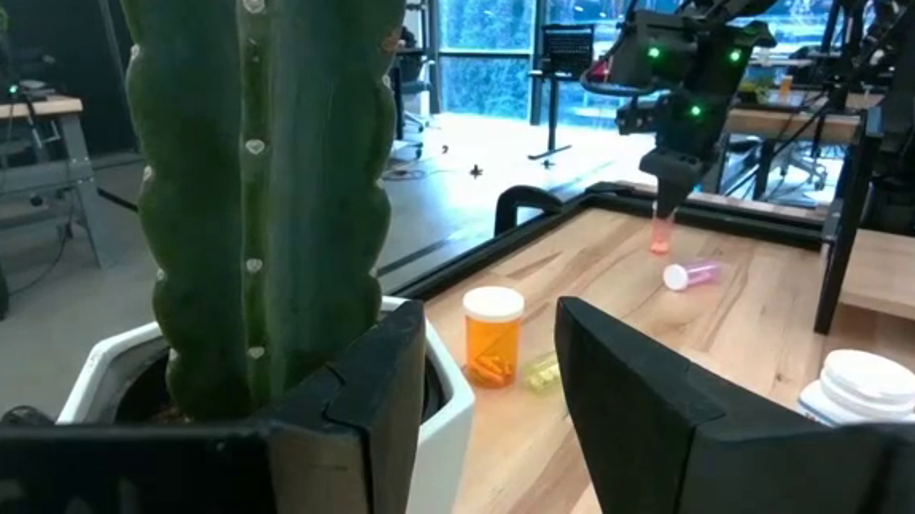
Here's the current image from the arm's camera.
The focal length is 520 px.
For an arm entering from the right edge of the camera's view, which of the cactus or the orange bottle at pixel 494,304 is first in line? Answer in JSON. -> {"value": "the orange bottle"}
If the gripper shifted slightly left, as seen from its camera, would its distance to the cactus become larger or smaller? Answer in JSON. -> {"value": "smaller"}
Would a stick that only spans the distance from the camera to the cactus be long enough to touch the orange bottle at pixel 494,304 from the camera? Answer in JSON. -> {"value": "no"}
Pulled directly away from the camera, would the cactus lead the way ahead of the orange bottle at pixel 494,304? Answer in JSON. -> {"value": "no"}
